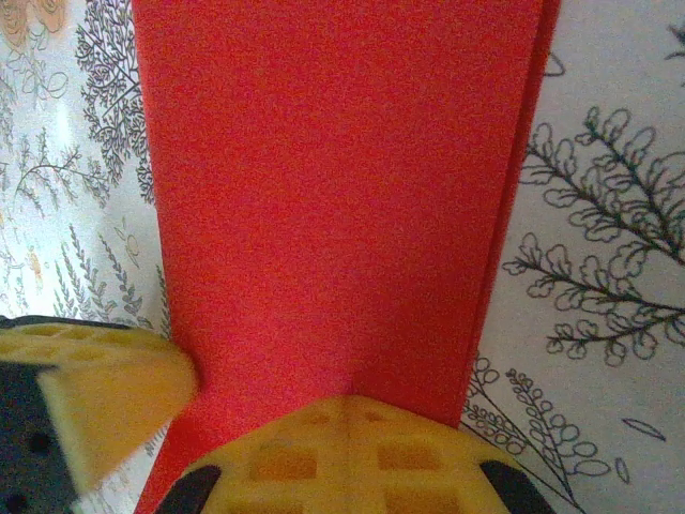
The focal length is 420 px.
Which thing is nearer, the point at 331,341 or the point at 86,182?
the point at 331,341

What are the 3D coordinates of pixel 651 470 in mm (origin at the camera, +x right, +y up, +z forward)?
(43, -30, 58)

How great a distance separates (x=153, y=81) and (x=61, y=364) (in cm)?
7.9

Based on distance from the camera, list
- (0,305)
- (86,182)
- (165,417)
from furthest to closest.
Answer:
(0,305)
(86,182)
(165,417)

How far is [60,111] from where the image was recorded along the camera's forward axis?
0.510 feet

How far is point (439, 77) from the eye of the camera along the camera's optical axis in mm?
61

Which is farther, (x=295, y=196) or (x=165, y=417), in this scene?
(x=165, y=417)

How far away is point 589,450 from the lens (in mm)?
62

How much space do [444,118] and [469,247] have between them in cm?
2.0

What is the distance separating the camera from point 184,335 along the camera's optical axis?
133 millimetres

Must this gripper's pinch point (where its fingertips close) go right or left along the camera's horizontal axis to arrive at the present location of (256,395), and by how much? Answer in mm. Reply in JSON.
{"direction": "left", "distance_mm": 26}

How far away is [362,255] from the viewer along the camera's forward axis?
7.9 centimetres

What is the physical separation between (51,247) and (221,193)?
0.491 ft

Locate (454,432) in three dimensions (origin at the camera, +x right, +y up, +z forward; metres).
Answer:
(0.019, -0.030, 0.072)

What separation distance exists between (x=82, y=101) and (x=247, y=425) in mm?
121

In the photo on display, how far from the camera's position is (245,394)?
0.119m

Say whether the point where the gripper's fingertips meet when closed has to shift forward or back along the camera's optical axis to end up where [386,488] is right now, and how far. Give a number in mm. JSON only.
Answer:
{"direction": "back", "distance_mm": 37}

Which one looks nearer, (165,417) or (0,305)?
(165,417)

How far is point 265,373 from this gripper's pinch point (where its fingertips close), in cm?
2.8

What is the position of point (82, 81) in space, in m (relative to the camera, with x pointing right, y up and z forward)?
(-0.088, 0.058, 0.138)

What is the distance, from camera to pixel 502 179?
0.060m

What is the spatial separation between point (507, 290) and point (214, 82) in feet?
0.246

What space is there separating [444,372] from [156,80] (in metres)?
0.099

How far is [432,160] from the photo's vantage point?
0.065 m

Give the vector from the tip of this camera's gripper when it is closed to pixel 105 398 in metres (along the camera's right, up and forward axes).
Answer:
(-0.066, -0.003, 0.019)

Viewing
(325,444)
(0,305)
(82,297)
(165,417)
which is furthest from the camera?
(0,305)

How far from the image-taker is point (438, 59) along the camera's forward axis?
6.1 centimetres
